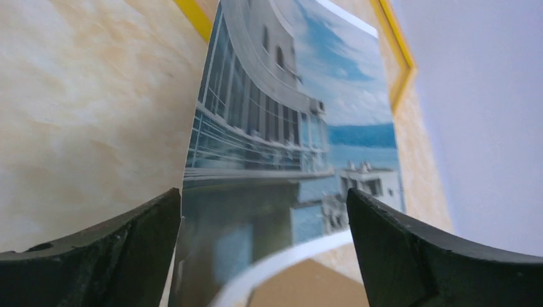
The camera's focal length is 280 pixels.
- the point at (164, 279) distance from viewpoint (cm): 12.3
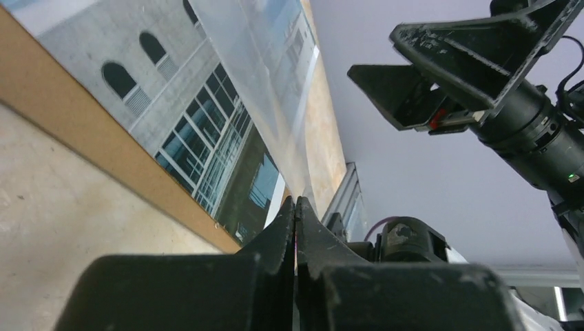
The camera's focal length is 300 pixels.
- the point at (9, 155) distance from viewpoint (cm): 11.6
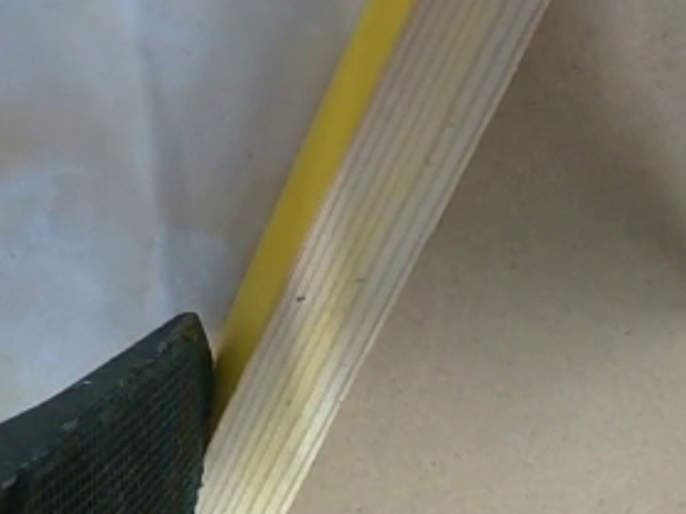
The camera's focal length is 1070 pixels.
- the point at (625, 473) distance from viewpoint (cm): 18.0
